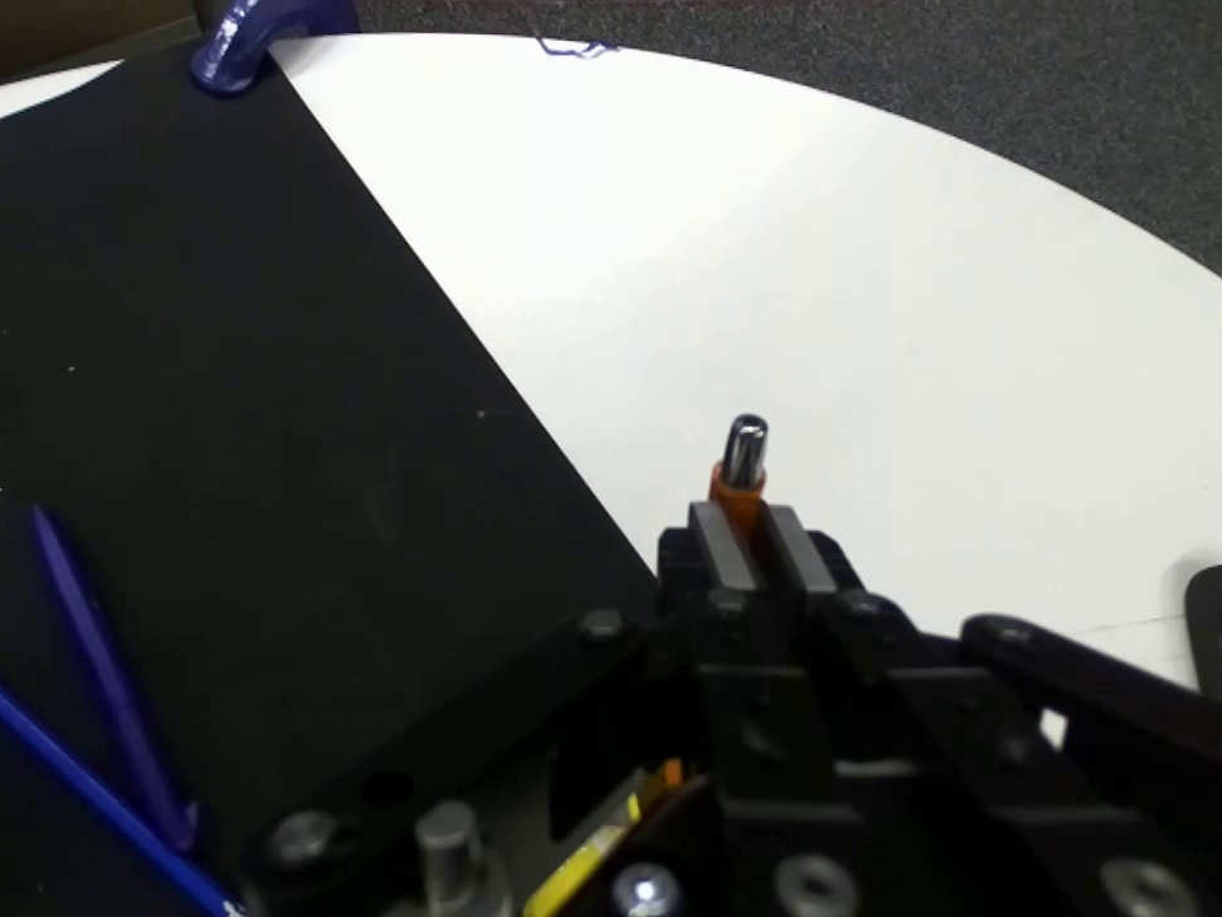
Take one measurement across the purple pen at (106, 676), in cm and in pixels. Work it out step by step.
Actual size ≈ 13.5 cm
Opposite edges: (32, 521), (189, 850)
Size in pixels = sqrt((189 - 32)^2 + (850 - 521)^2) = 365 px
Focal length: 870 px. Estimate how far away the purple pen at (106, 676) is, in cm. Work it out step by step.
Depth = focal length * actual size / size in pixels = 870 * 13.5 / 365 = 32.2 cm
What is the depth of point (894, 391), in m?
0.414
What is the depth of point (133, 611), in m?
0.327
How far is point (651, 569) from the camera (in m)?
0.365
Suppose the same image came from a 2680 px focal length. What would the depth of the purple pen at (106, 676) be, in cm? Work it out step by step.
Depth = focal length * actual size / size in pixels = 2680 * 13.5 / 365 = 99.1 cm
